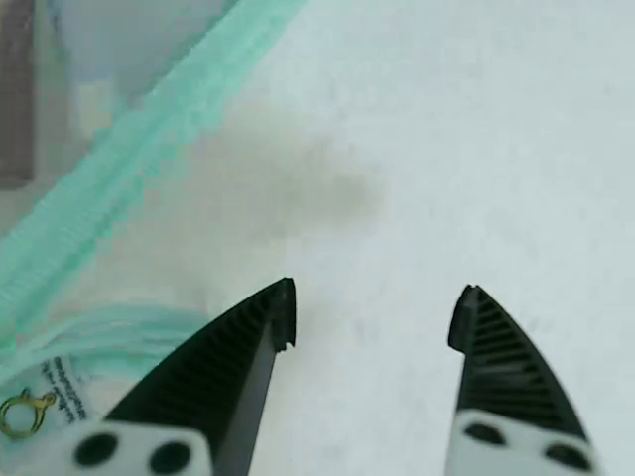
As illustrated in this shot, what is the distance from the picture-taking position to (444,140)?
179 millimetres

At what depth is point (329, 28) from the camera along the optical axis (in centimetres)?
17.3

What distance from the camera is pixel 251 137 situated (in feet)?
0.564

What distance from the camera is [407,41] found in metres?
0.175

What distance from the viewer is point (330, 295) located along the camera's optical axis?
174 mm

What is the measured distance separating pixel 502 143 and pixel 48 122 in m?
0.171

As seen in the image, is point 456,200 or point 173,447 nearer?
point 173,447

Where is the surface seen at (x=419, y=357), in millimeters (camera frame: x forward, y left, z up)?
(178, -42, -49)

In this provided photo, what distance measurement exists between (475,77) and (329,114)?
6.0cm

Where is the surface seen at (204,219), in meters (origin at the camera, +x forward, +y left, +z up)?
(0.171, 0.041, 0.005)

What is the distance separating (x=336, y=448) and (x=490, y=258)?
0.096m

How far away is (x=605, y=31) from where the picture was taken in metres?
0.185

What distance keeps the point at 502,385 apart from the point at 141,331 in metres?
0.125

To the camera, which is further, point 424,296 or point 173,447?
point 424,296

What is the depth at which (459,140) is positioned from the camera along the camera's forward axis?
18.0 cm

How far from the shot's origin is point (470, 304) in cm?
12.3

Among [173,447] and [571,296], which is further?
[571,296]

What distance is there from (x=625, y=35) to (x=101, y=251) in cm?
22.7

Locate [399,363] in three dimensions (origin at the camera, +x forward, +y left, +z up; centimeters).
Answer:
(17.8, -3.4, -5.2)

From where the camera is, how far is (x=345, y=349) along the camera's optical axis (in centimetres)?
17.5
